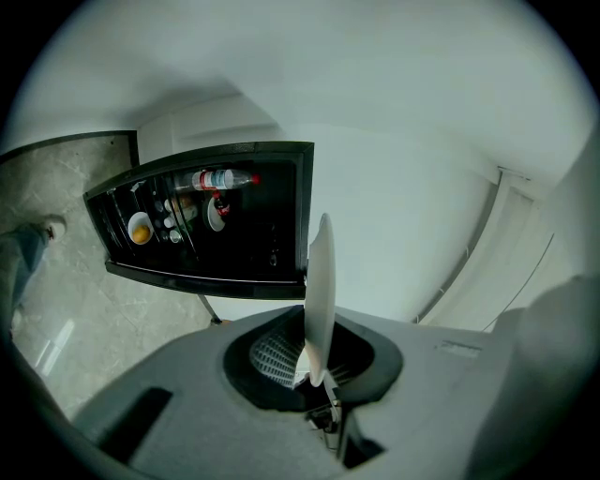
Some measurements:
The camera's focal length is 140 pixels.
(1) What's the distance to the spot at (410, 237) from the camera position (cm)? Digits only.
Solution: 89.7
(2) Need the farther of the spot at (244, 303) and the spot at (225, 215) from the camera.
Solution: spot at (244, 303)
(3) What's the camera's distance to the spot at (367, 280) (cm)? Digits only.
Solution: 109.7
